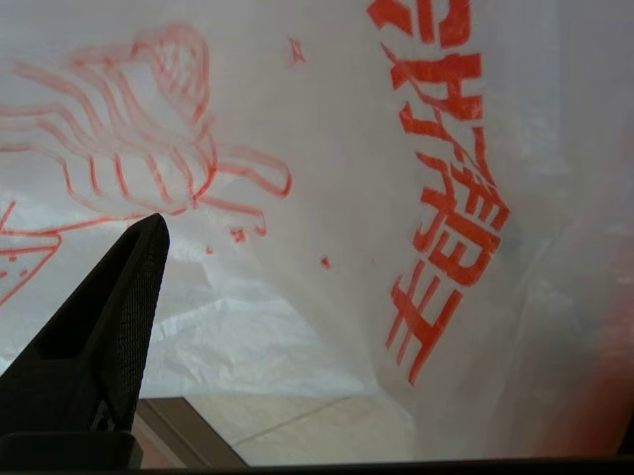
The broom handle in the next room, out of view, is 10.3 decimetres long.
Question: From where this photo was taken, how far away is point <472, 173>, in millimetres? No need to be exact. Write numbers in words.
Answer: one hundred ninety-eight millimetres

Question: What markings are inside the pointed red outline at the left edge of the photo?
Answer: There are small red dots inside it.

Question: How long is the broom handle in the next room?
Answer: The broom handle is 10.3 decimetres long.

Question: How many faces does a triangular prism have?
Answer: A triangular prism has five faces.

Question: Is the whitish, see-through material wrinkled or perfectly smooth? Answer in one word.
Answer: Wrinkled

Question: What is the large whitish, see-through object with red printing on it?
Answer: It looks like a plastic bag.

